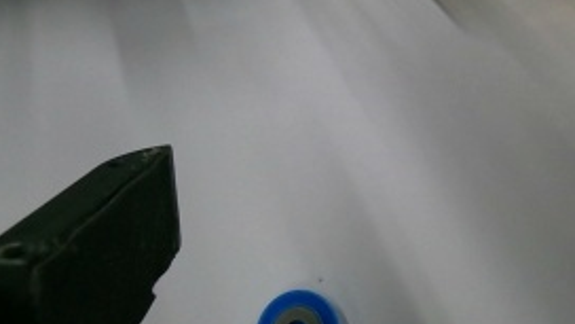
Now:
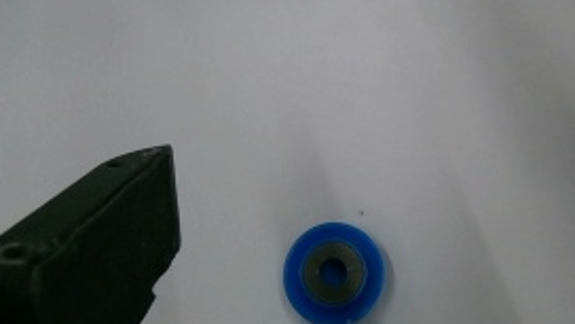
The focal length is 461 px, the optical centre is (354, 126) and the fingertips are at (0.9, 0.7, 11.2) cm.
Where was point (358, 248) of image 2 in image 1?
[317, 310]
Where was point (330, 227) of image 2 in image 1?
[294, 294]
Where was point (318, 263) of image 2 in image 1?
out of view
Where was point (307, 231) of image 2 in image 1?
[275, 299]
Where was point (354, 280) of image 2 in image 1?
out of view
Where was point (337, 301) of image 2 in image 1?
out of view
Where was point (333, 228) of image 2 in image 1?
[296, 295]
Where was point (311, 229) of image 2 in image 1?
[278, 297]
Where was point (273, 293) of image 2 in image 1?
out of view
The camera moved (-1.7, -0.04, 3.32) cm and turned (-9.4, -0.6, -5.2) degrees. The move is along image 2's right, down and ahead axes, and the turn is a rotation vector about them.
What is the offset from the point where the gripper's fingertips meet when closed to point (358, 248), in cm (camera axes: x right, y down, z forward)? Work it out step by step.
In image 1: (317, 310)
Lens distortion: small
With the camera's turn undone = (317, 310) rotated by (9.4, 0.6, 5.2) degrees = (311, 223)
Parallax in x = 311 - 358 = -47 px
Pixels from centre = 311 - 354 = -43 px
Depth = (focal length * move right - pixels from centre * move ahead) / parallax = (461 * (-1.7) - (-43) * 3.32) / (-47) = (-783.7 - (-142.76)) / (-47) = -640.94 / (-47) = 13.6 cm
Right of the camera = (x - centre x) * depth / focal length = (358 - 354) * 13.6 / 461 = 0.1 cm
Down from the camera = (y - centre y) * depth / focal length = (248 - 126) * 13.6 / 461 = 3.6 cm
From the fingertips = (right, down, depth) - fingertips = (0.1, 3.6, 13.6) - (0.9, 0.7, 11.2) = (-0.8, 2.9, 2.4) cm
If I closed now, would that point be between the fingertips? no
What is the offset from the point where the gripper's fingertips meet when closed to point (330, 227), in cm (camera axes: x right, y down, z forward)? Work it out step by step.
In image 1: (294, 294)
Lens distortion: small
With the camera's turn undone = (294, 294) rotated by (9.4, 0.6, 5.2) degrees = (290, 207)
Parallax in x = 290 - 330 = -40 px
Pixels from centre = 290 - 354 = -64 px
Depth = (focal length * move right - pixels from centre * move ahead) / parallax = (461 * (-1.7) - (-64) * 3.32) / (-40) = (-783.7 - (-212.48)) / (-40) = -571.22 / (-40) = 14.3 cm
Right of the camera = (x - centre x) * depth / focal length = (330 - 354) * 14.3 / 461 = -0.7 cm
Down from the camera = (y - centre y) * depth / focal length = (227 - 126) * 14.3 / 461 = 3.1 cm
From the fingertips = (right, down, depth) - fingertips = (-0.7, 3.1, 14.3) - (0.9, 0.7, 11.2) = (-1.6, 2.4, 3.1) cm
If I closed now, would that point be between the fingertips? no
